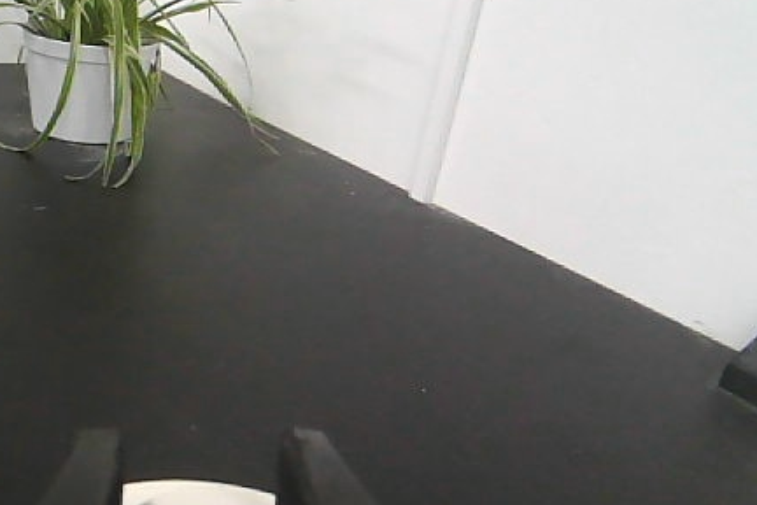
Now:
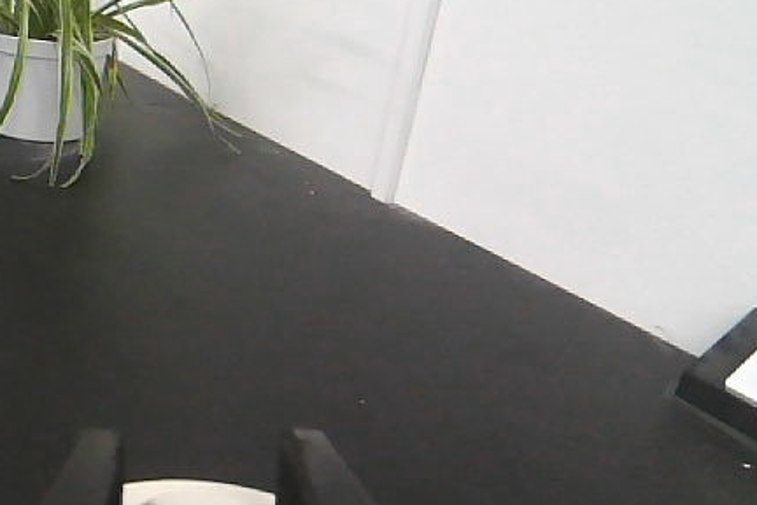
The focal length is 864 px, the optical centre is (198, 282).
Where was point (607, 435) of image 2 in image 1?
[654, 424]
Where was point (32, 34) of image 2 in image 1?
[83, 39]
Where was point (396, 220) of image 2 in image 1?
[436, 220]
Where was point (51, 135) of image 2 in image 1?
[103, 137]
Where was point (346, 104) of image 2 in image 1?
[385, 107]
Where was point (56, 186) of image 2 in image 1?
[109, 186]
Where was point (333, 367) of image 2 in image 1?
[387, 358]
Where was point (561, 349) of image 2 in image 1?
[605, 344]
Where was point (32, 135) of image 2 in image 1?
[82, 138]
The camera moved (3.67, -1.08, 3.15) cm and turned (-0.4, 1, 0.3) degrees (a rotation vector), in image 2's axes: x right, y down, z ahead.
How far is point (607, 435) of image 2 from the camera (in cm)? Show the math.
Same point in image 1: (654, 424)
Lens distortion: small
With the camera's turn undone = (654, 424) rotated by (0.4, -1, -0.3) degrees = (635, 414)
Parallax in x = 635 - 607 = 28 px
Pixels from centre = 635 - 198 = 437 px
Depth = (focal length * move right - pixels from centre * move ahead) / parallax = (864 * 3.67 - 437 * 3.15) / 28 = (3170.88 - 1376.55) / 28 = 1794.33 / 28 = 64.1 cm
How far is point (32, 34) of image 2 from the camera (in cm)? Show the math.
Same point in image 1: (83, 39)
Lens distortion: small
With the camera's turn undone = (83, 39) rotated by (0.4, -1, -0.3) degrees = (66, 33)
Parallax in x = 66 - 32 = 34 px
Pixels from centre = 66 - 198 = -132 px
Depth = (focal length * move right - pixels from centre * move ahead) / parallax = (864 * 3.67 - (-132) * 3.15) / 34 = (3170.88 - (-415.8)) / 34 = 3586.68 / 34 = 105.5 cm
